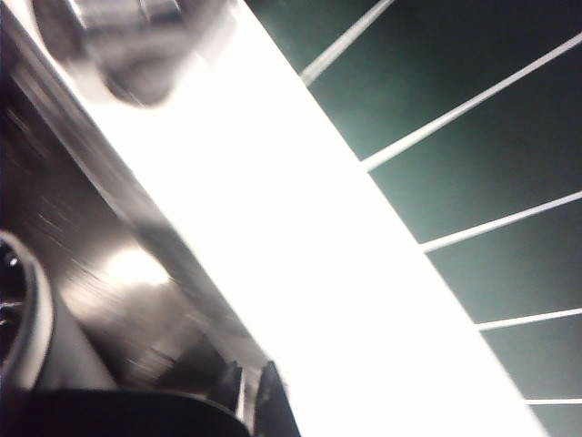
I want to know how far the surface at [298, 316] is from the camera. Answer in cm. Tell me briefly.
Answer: The surface at [298, 316] sits 29 cm from the camera.
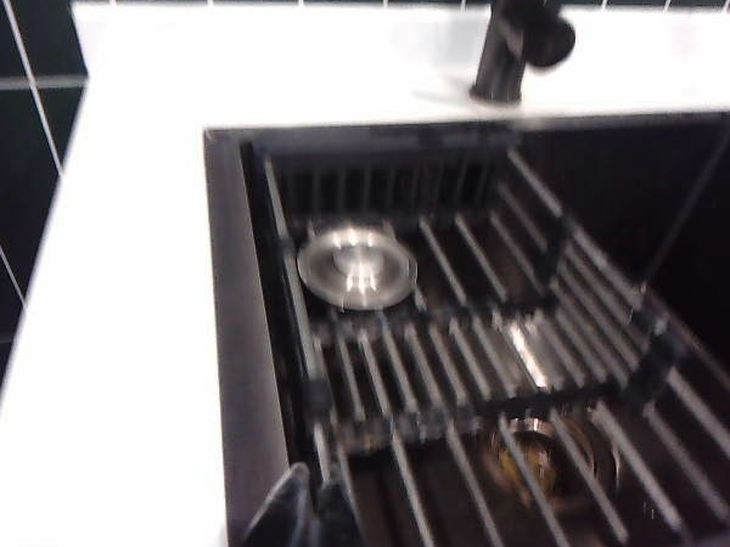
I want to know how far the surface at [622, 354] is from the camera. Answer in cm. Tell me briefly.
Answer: The surface at [622, 354] sits 32 cm from the camera.
